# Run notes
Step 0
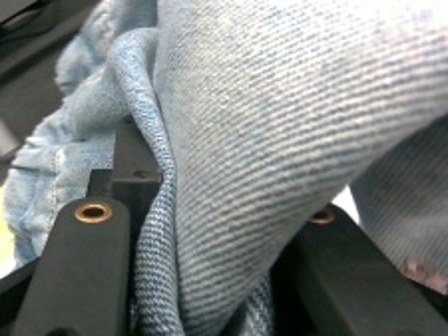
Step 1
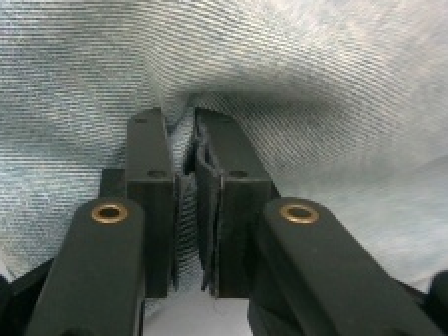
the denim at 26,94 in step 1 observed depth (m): 0.104
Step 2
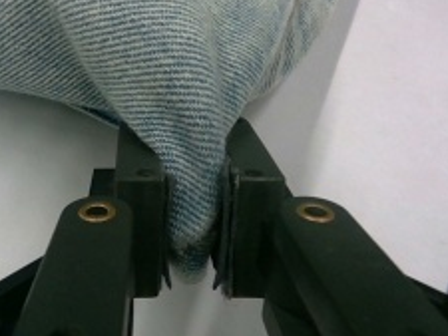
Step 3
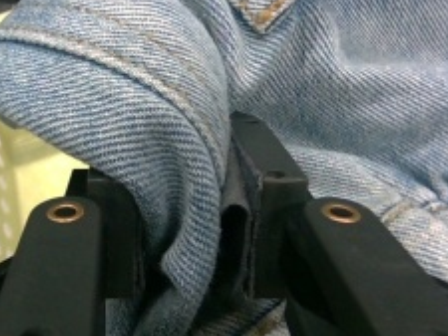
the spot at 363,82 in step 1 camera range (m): 0.121
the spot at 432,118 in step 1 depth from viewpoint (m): 0.138
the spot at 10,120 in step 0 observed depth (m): 1.476
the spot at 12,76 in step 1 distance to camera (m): 0.100
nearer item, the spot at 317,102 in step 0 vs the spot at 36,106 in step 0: spot at 317,102 in step 0
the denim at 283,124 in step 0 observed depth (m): 0.065
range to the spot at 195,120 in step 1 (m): 0.121
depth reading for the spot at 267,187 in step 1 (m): 0.087
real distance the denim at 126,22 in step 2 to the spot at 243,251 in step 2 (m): 0.053
